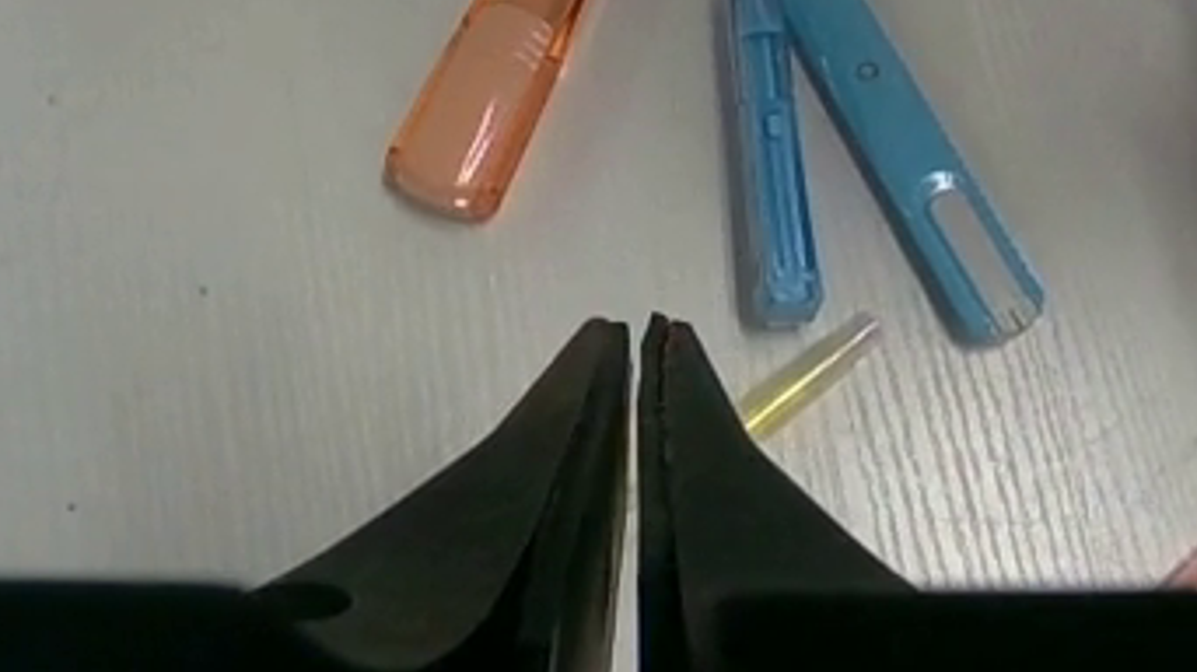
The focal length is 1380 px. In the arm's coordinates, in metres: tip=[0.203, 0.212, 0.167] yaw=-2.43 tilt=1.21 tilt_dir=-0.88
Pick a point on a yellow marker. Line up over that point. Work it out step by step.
Yellow marker: pixel (775, 400)
Spot straight below the gripper: (636, 507)
Error right in the image ≈ 0.030 m
Error up in the image ≈ 0.023 m
Image right, in the arm's axes = (cos(yaw), sin(yaw)) = (cos(-2.43), sin(-2.43)) = (-0.757, -0.653)
Image up, in the arm's axes = (-sin(yaw), cos(yaw)) = (0.653, -0.757)
Move = error right × image right + error up × image up = 0.030 × (-0.757, -0.653) + 0.023 × (0.653, -0.757) = (-0.008, -0.037) m
New position = tip + move = (0.203, 0.212) + (-0.008, -0.037) = (0.195, 0.175) m
Length of the move = √((-0.008)² + (-0.037)²) = 0.038 m
Lined up before moving (within 0.02 m)? 0.038 ≥ 0.02, so no
